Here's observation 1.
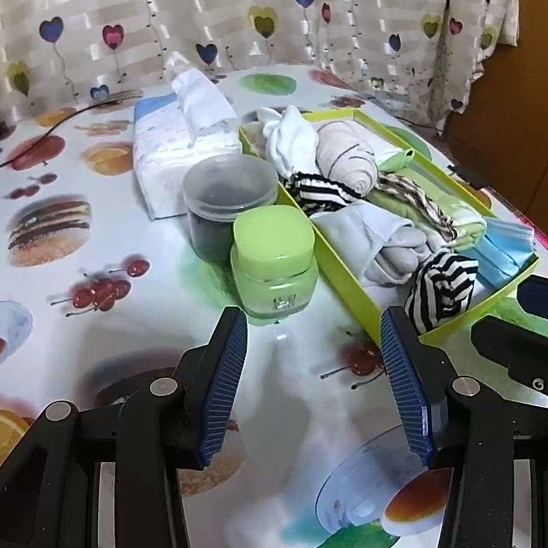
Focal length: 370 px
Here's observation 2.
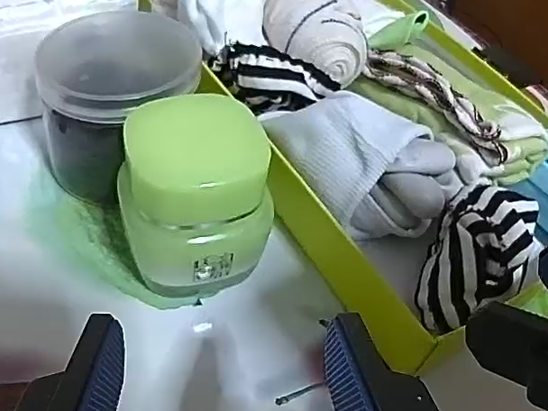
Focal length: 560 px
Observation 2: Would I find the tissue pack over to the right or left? Left
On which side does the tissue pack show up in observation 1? Left
